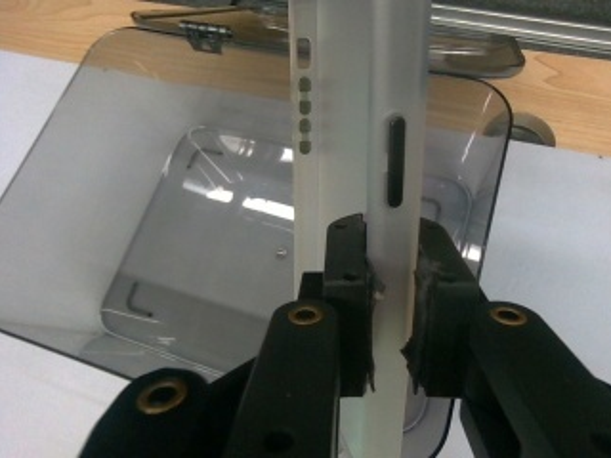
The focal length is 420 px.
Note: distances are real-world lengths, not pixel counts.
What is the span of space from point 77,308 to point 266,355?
0.26m

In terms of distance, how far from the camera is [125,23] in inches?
16.35

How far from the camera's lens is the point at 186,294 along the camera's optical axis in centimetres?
28.8

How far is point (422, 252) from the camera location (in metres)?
0.09

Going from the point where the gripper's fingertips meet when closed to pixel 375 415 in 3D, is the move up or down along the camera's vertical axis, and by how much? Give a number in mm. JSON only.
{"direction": "down", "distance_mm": 35}

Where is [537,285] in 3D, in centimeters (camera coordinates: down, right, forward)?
(3.4, 14.1, 24.0)

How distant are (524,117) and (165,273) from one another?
286mm

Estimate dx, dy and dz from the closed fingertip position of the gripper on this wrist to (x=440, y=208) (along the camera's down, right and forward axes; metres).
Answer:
(-0.020, 0.071, 0.157)

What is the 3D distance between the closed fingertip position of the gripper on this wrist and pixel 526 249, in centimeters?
18.2

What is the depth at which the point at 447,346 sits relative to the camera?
76 mm

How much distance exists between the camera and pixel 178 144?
0.33 m

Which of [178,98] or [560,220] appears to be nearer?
[560,220]

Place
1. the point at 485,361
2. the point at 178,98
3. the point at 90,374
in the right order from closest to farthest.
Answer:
the point at 485,361, the point at 90,374, the point at 178,98

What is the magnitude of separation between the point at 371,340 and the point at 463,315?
0.02 meters

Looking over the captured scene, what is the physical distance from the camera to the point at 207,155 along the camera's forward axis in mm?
322

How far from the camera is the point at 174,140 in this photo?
330mm

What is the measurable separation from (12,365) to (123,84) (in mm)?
204

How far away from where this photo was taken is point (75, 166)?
25.1cm

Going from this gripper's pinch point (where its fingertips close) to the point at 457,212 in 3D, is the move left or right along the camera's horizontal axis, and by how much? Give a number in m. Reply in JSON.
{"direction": "right", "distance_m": 0.081}

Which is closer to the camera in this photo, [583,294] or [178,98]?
[583,294]

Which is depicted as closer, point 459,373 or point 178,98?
point 459,373

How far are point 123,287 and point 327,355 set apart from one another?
0.892 ft

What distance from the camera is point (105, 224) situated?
28.4 centimetres

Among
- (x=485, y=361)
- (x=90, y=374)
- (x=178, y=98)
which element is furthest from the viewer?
(x=178, y=98)

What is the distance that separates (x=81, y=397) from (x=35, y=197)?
135 millimetres

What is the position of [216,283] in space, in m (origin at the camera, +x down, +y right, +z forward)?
(0.037, -0.059, 0.286)

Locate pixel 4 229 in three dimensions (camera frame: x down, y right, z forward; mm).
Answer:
(0, -151, 221)
